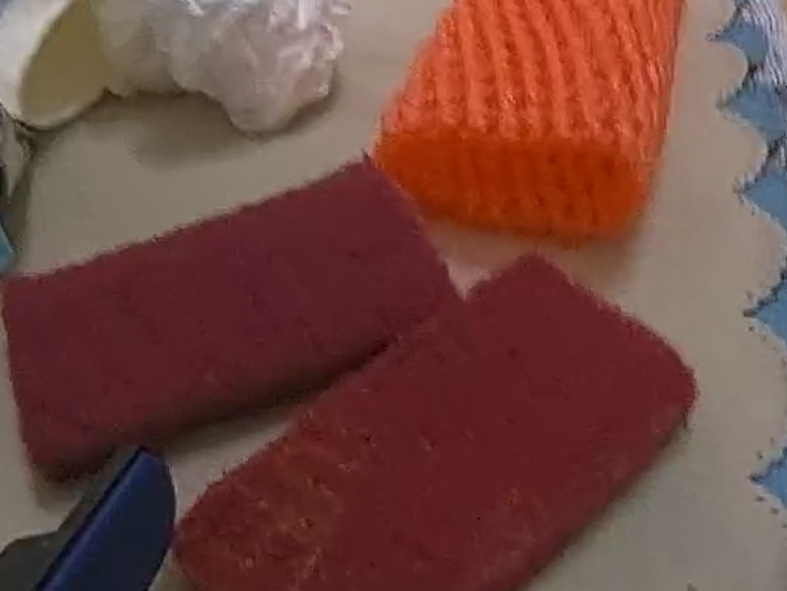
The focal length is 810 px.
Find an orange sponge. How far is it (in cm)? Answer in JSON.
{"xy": [526, 120], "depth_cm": 15.9}
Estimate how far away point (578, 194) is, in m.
0.16
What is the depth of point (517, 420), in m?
0.12
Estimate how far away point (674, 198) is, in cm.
18.1
